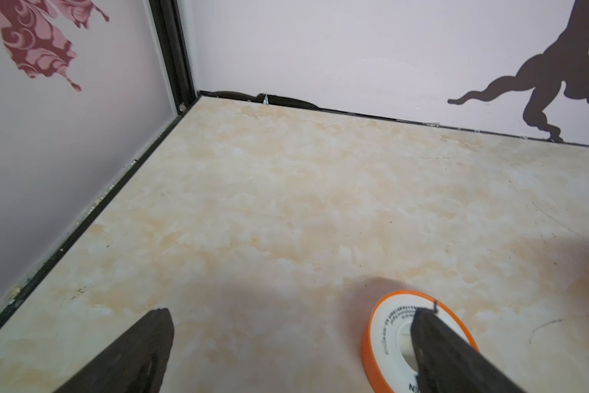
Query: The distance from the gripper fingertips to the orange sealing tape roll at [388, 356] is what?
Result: Approx. 11 centimetres.
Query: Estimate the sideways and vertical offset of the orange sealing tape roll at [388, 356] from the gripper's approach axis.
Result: 7 centimetres right / 8 centimetres down.
